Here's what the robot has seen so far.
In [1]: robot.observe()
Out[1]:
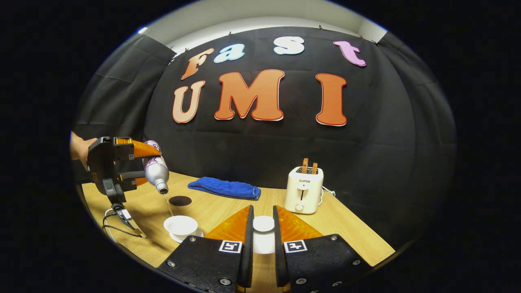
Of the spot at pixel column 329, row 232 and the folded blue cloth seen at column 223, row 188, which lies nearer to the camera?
The spot at pixel column 329, row 232 is closer to the camera.

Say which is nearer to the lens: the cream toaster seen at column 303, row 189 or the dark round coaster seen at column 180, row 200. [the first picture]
Looks like the cream toaster.

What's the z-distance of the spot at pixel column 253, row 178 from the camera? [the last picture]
Close to 64.5 centimetres.

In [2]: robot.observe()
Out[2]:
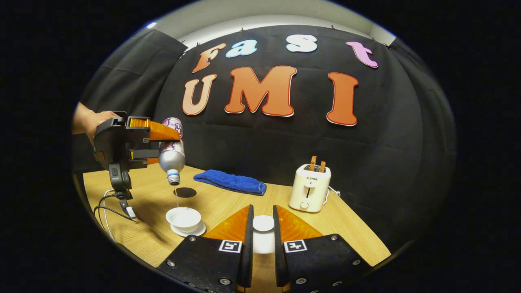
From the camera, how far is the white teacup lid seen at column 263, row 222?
Somewhere near 10.8 centimetres.

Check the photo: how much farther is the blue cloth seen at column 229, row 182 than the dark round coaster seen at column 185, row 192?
13.8 centimetres, approximately.

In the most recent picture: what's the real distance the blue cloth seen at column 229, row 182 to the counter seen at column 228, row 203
That's roughly 16.7 centimetres.

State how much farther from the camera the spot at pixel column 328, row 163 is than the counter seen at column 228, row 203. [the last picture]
Depth difference is 9.7 centimetres.

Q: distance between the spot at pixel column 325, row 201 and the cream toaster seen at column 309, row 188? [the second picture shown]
Approximately 16.2 centimetres.

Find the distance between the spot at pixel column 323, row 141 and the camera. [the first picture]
Estimated at 51.1 centimetres.

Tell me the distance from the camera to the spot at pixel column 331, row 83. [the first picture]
About 45.7 centimetres.

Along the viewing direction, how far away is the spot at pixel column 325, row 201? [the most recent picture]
Depth: 42.5 centimetres.

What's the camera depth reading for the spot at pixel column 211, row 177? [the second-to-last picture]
I'd estimate 70.3 centimetres.

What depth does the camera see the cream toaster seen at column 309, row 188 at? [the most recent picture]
About 35.4 centimetres from the camera.

